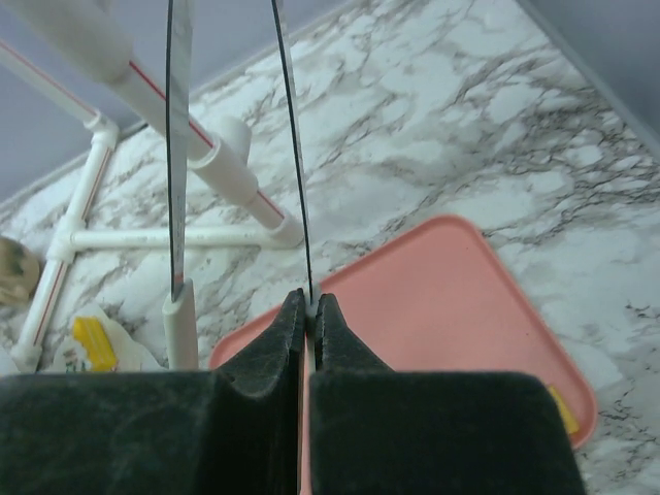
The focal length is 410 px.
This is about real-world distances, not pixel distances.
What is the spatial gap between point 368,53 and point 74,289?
51.6 cm

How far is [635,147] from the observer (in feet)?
1.188

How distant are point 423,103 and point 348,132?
9.3cm

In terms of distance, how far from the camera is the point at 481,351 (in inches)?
13.56

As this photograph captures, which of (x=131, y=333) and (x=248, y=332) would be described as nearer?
(x=248, y=332)

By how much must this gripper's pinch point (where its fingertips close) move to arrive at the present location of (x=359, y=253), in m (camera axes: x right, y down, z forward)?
(0.033, -0.017, 0.275)

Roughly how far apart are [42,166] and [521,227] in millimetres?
751

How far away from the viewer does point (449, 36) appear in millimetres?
487

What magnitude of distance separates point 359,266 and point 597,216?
220mm

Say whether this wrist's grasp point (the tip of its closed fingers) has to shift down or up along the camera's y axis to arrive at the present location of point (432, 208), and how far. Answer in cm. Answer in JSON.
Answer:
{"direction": "up", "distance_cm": 6.2}

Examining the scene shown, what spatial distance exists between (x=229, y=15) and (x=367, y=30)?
196 mm

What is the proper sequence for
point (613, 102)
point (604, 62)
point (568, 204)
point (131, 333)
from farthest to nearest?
point (131, 333) > point (604, 62) > point (613, 102) > point (568, 204)

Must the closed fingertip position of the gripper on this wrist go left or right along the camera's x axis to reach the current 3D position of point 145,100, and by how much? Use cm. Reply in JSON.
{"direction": "left", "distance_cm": 11.0}

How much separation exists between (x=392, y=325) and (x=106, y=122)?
556 millimetres

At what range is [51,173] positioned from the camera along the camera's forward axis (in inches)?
27.36

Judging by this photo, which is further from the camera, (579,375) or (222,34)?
(222,34)

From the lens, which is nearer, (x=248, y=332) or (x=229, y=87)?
(x=248, y=332)

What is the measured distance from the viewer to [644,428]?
11.38 inches

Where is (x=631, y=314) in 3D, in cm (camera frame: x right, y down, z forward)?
(23.7, 5.0, 31.7)

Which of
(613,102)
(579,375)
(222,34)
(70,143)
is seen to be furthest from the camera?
(70,143)

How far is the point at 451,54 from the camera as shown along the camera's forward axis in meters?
0.477

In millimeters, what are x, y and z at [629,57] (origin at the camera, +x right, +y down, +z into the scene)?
(292, -190, 393)

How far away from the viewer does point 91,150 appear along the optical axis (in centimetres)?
62.7

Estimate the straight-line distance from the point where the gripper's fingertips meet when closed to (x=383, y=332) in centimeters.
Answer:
24.4

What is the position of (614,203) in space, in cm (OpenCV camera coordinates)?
(24.7, -4.1, 35.2)

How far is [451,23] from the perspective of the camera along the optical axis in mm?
494

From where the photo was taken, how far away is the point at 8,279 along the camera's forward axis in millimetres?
540
